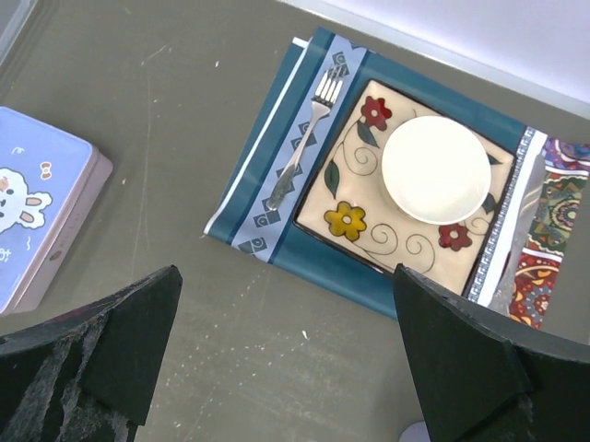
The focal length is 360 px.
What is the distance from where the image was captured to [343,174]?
0.425 meters

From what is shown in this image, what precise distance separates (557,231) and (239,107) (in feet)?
1.379

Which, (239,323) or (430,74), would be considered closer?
(239,323)

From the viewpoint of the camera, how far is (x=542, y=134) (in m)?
0.467

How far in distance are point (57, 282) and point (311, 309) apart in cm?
28.3

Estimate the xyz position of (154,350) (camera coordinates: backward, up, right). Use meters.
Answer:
(-0.121, -0.043, -0.047)

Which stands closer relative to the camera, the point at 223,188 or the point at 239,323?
the point at 239,323

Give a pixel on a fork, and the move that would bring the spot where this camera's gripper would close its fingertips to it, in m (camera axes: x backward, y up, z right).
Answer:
(304, 138), offset (-0.288, 0.124, 0.016)

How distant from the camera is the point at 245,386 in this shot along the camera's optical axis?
0.390 m

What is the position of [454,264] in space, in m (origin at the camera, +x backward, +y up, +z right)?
(-0.415, -0.047, 0.185)

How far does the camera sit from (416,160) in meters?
0.377

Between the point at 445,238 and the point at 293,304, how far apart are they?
0.194 metres

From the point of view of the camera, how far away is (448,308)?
0.099m

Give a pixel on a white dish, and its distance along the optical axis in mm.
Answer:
(435, 168), 378 mm

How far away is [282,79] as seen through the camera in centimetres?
45.5

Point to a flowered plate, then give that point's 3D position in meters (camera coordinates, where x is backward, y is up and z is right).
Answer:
(355,216), at (-0.419, 0.008, 0.070)

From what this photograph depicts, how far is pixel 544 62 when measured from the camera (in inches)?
17.86

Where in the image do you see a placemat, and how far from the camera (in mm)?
(262, 191), 428 mm

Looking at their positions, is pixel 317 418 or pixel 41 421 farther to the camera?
pixel 317 418

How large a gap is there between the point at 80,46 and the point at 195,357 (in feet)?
1.324

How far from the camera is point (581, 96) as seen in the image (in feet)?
1.577
